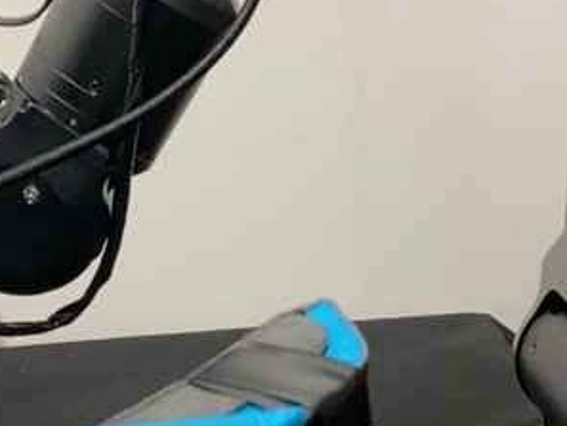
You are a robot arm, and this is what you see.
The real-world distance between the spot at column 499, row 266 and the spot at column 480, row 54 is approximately 0.185 m.
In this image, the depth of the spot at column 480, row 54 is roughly 0.722 m.
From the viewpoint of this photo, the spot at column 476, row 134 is 0.740 m away.
